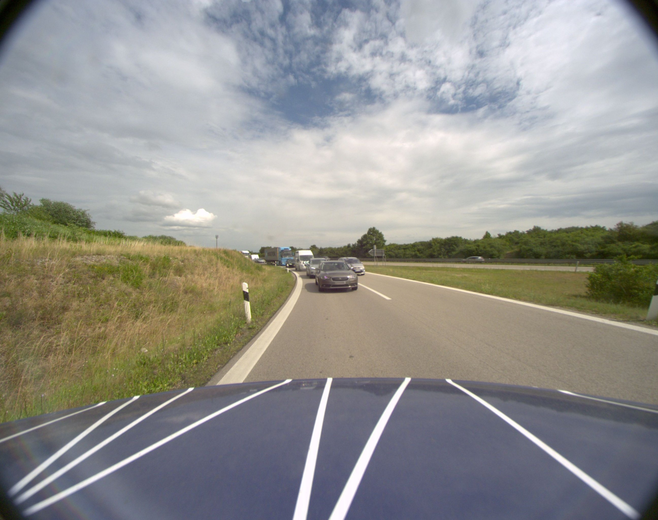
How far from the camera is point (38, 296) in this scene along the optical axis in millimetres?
5482

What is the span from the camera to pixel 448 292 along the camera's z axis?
10.3 metres

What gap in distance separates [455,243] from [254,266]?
54.5 meters

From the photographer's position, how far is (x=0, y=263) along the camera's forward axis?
5.76 metres

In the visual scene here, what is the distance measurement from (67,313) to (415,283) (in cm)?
1405

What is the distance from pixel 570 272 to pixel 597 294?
12342mm

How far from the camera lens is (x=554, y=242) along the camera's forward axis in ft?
156

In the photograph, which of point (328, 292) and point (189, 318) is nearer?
point (189, 318)

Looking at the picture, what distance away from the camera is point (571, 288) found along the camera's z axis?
1643cm

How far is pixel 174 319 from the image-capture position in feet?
24.7

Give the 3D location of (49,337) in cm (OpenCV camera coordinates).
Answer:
(-588, 156, 484)

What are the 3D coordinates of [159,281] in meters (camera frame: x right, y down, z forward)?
(-6.71, 0.75, 9.05)

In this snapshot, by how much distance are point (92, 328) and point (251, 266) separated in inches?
833

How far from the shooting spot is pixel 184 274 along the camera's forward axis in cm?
1117

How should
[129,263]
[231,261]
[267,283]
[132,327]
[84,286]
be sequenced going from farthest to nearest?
[231,261] → [267,283] → [129,263] → [84,286] → [132,327]

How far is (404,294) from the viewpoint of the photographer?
1018cm

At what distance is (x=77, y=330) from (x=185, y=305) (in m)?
3.30

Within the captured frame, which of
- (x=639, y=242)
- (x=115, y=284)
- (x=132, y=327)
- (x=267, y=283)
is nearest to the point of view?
(x=132, y=327)

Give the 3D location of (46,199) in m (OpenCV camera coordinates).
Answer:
(-64.16, -14.11, 52.24)

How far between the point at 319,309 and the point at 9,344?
6.47 m

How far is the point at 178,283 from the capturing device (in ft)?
33.6

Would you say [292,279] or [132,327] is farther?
[292,279]

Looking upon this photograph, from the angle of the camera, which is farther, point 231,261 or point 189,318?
point 231,261
